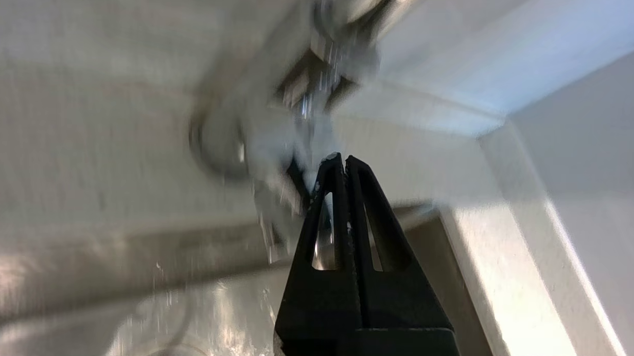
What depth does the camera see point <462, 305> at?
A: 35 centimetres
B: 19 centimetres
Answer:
A
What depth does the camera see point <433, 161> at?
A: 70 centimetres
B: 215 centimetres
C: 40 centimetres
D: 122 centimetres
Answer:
C
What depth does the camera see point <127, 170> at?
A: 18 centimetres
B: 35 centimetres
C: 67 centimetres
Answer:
A
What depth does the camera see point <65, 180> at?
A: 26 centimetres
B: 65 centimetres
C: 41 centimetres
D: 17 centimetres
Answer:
D
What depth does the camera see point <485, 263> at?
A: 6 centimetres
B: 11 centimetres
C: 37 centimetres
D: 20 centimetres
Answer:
C
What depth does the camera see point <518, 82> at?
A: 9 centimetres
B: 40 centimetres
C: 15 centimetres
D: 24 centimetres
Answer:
B
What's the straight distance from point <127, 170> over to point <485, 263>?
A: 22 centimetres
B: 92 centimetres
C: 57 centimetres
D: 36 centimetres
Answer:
D
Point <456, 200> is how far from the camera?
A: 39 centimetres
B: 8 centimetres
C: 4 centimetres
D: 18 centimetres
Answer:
A
